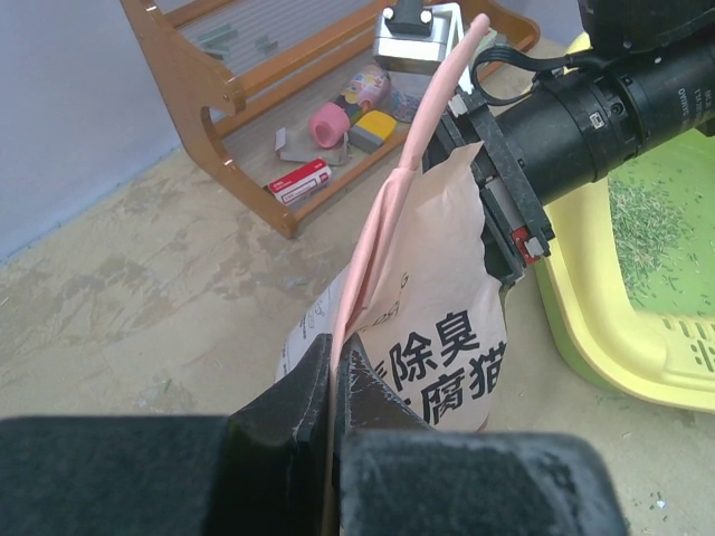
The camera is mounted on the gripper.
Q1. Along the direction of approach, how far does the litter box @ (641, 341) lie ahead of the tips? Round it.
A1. Roughly 8 cm.

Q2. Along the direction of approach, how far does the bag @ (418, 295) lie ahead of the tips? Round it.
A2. Roughly 3 cm.

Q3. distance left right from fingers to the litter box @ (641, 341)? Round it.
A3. Just about 20 cm to the right.

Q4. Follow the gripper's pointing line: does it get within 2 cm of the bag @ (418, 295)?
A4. No.

